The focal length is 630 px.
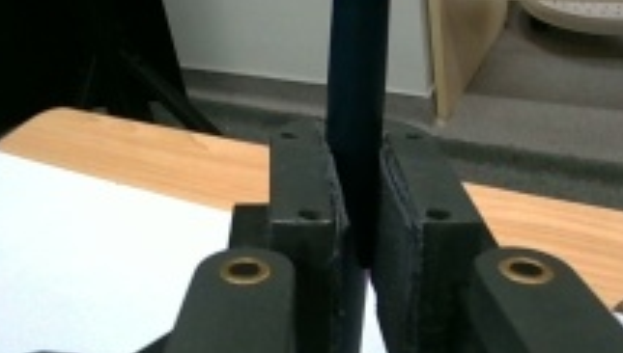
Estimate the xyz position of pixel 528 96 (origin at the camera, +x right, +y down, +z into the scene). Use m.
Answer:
(0.521, -0.193, 1.517)

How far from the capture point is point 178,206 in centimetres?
41.5

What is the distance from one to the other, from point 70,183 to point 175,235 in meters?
0.118

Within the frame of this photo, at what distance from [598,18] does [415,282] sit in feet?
5.490

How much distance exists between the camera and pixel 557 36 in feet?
5.663

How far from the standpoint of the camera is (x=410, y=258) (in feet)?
0.257

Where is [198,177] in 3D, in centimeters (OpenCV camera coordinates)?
(-8.5, 0.1, 46.9)

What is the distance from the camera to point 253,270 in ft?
0.229

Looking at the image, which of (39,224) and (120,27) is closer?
(39,224)

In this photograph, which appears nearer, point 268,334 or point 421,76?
point 268,334

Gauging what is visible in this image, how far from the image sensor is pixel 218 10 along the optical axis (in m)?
1.599

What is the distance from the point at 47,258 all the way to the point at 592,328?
0.387 metres

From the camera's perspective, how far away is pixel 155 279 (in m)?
0.364

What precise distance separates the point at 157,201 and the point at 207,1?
127.7cm

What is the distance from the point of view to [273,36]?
1.573 metres

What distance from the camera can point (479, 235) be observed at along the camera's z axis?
0.077 meters

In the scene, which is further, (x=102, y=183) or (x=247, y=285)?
(x=102, y=183)

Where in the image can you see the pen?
[360, 4]
